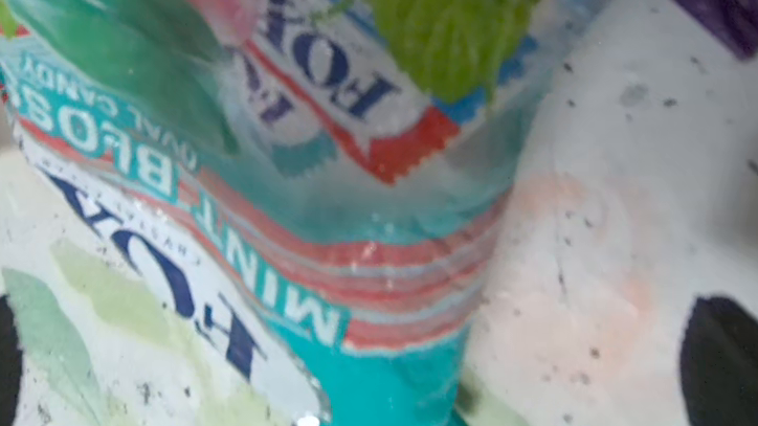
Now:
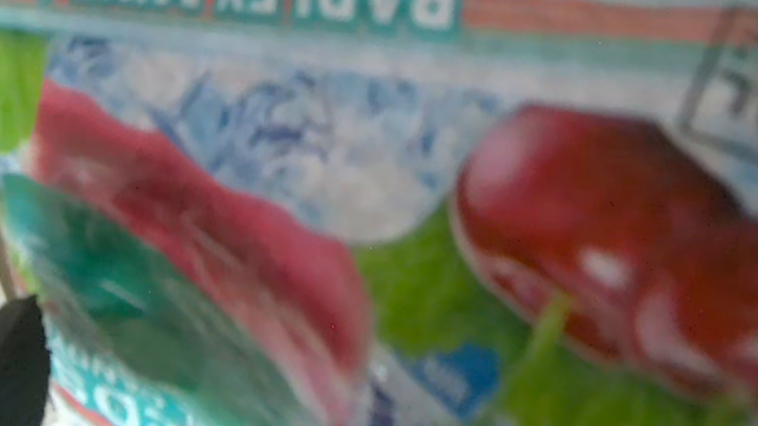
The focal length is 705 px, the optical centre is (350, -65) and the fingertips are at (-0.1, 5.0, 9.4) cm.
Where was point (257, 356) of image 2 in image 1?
[182, 10]
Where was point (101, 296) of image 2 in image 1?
[63, 1]
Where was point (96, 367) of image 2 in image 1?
[60, 85]
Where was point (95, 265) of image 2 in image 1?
out of view
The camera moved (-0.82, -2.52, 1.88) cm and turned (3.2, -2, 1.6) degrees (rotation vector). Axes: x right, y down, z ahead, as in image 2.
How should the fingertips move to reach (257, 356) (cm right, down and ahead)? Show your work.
Match in image 1: (182, 10)
Lens distortion: small
Corrected for the turn = (182, 10) rotated by (-3.2, 2, -1.6) degrees = (209, 54)
Disparity in y = 54 - 356 = -302 px
Pixels from centre = 54 - (-65) = 119 px
Depth = (focal length × move down - pixels from centre × move ahead) / disparity = (705 × (-2.52) - 119 × 1.88) / (-302) = (-1776.6 - 223.72) / (-302) = -2000.32 / (-302) = 6.6 cm
Right of the camera ≈ -0.9 cm
Down from the camera ≈ 3.7 cm
Offset = (right, down, depth) - fingertips = (-0.9, 3.7, 6.6) - (-0.1, 5.0, 9.4) = (-0.8, -1.3, -2.8) cm
Would closing now pinch that exact spot? no
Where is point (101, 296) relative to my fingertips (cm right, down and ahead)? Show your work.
Match in image 1: (63, 1)
Lens distortion: small
Corrected for the turn = (63, 1) rotated by (-3.2, 2, -1.6) degrees = (92, 47)
Disparity in y = 47 - 296 = -249 px
Pixels from centre = 47 - (-65) = 112 px
Depth = (focal length × move down - pixels from centre × move ahead) / disparity = (705 × (-2.52) - 112 × 1.88) / (-249) = (-1776.6 - 210.56) / (-249) = -1987.16 / (-249) = 8.0 cm
Right of the camera ≈ -2.8 cm
Down from the camera ≈ 3.8 cm
Offset = (right, down, depth) - fingertips = (-2.8, 3.8, 8.0) - (-0.1, 5.0, 9.4) = (-2.7, -1.2, -1.4) cm
Would closing now pinch that exact spot? maybe
